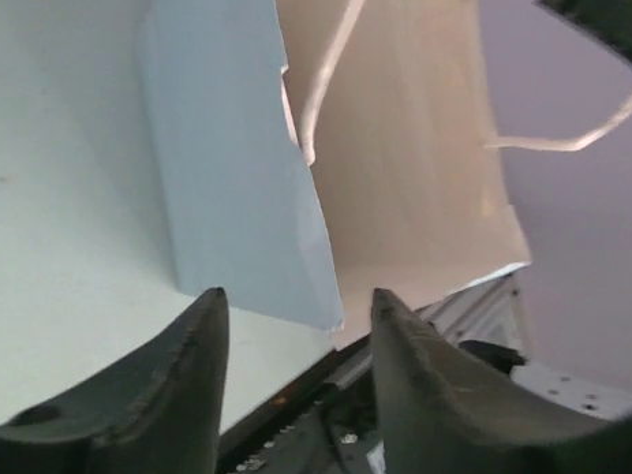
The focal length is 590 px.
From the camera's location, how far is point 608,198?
722 millimetres

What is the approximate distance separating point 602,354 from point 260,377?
1.716 ft

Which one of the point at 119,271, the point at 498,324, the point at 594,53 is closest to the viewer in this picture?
the point at 119,271

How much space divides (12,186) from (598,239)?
668 mm

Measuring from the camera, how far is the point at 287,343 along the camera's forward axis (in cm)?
54.8

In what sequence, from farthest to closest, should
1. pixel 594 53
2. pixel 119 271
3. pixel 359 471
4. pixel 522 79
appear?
1. pixel 522 79
2. pixel 594 53
3. pixel 359 471
4. pixel 119 271

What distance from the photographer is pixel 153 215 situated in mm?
462

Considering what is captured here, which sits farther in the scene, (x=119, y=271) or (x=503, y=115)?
(x=503, y=115)

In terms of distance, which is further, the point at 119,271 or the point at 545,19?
the point at 545,19

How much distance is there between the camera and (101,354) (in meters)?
0.423

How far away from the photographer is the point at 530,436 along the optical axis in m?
0.063

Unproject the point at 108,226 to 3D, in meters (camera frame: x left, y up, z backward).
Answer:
(0.155, 0.008, -0.435)

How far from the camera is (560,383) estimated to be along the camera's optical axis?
0.503m

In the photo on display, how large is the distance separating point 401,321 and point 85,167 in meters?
0.367

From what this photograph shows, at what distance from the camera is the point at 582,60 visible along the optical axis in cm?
68.2

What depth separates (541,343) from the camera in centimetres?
86.2

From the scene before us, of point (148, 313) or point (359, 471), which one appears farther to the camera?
point (359, 471)

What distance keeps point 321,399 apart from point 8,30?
0.408 meters

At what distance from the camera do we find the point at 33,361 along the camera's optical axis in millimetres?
390

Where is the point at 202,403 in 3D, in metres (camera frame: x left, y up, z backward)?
(0.020, -0.030, -0.104)

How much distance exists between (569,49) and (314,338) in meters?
0.450

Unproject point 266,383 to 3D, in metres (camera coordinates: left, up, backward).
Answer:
(0.044, -0.131, -0.527)

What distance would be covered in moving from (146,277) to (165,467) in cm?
39.3
